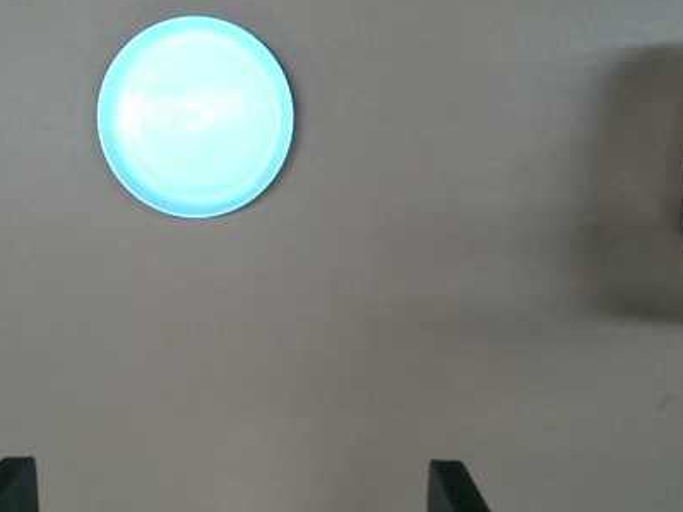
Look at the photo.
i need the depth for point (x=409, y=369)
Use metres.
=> 0.668 metres
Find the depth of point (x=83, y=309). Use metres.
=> 0.650 metres
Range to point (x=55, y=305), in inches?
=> 25.5 inches
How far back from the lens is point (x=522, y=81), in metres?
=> 0.628 metres
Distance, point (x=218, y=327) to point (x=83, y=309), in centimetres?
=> 13.9 centimetres
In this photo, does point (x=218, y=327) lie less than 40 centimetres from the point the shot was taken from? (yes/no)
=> no
